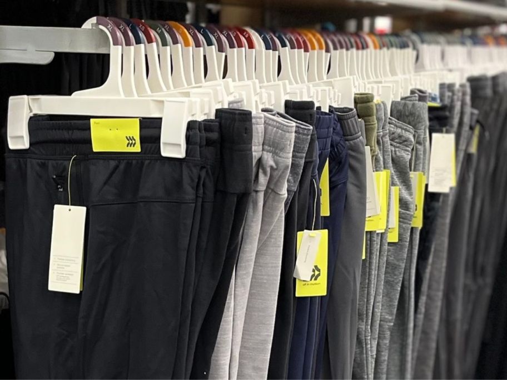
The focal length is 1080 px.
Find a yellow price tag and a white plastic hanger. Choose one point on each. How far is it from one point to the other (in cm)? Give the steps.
Yellow price tag: pixel (317, 270), depth ~ 190.1 cm
White plastic hanger: pixel (105, 105), depth ~ 164.8 cm
Offset across the image ~ 43.4 cm
Depth offset = 190.1 - 164.8 = 25.3 cm
Distance = sqrt(offset across the image**2 + depth offset**2) = sqrt(43.4**2 + 25.3**2) = 50.2 cm
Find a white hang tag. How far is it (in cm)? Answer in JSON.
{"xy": [66, 249], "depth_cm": 165.5}
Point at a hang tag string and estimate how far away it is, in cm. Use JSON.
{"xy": [69, 179], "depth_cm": 164.3}
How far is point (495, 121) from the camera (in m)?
2.92
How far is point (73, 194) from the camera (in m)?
1.65
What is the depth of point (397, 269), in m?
2.23
